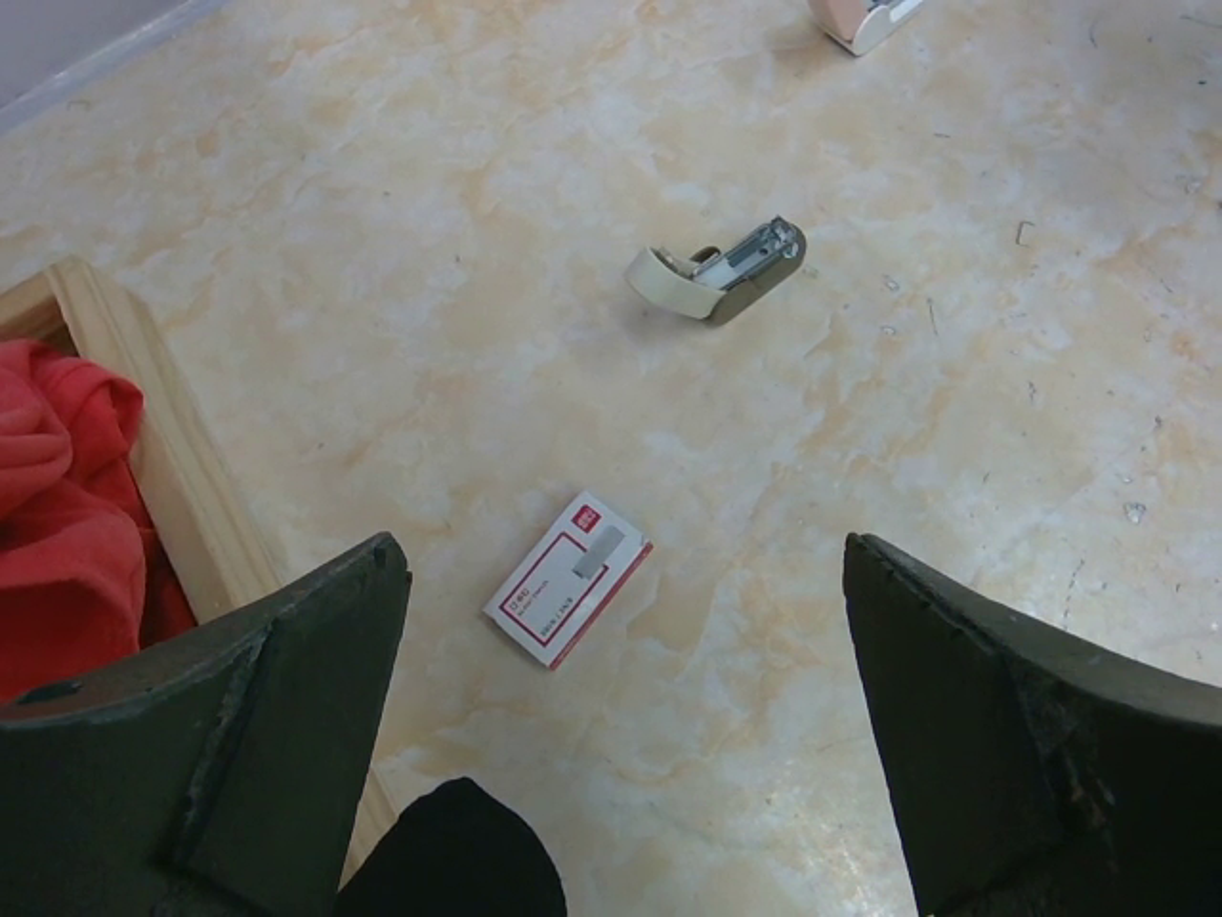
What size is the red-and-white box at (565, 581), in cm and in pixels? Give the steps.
True span ≈ 6.7 cm
Endpoints: (517, 641), (618, 516)
Span in the image = sqrt((618 - 517)^2 + (641 - 516)^2) = 161 px
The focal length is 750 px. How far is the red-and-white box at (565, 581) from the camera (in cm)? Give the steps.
Depth = focal length * true span / span in the image = 750 * 6.7 / 161 = 31.2 cm
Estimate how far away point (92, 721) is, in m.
0.06
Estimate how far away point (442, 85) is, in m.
0.42
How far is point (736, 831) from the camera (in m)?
0.29
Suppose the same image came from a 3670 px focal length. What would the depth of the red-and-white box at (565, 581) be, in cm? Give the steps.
Depth = focal length * true span / span in the image = 3670 * 6.7 / 161 = 152.7 cm
